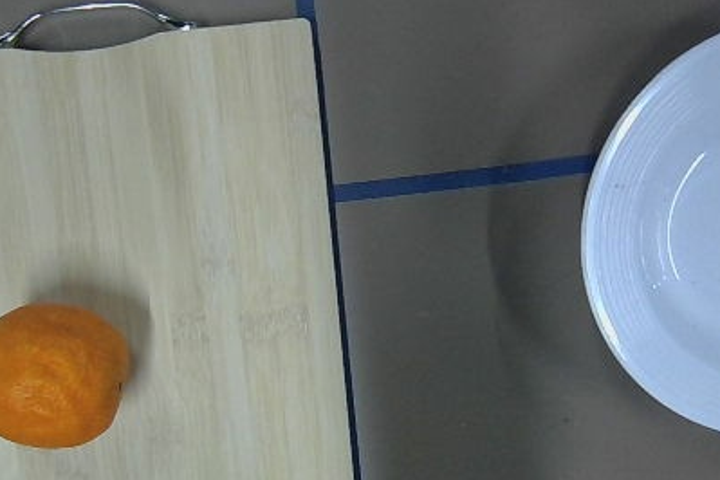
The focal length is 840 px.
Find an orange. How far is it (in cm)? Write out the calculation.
Position in the image: (49, 374)
Edge pixels: (35, 448), (67, 306)
Span in pixels = √((67 − 35)² + (448 − 306)²) = 146 px
Real span ≈ 7.2 cm
Depth = focal length × real span / span in pixels = 840 × 7.2 / 146 = 41.4 cm
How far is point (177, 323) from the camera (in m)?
0.470
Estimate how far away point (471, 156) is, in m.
0.462
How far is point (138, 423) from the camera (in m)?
0.479
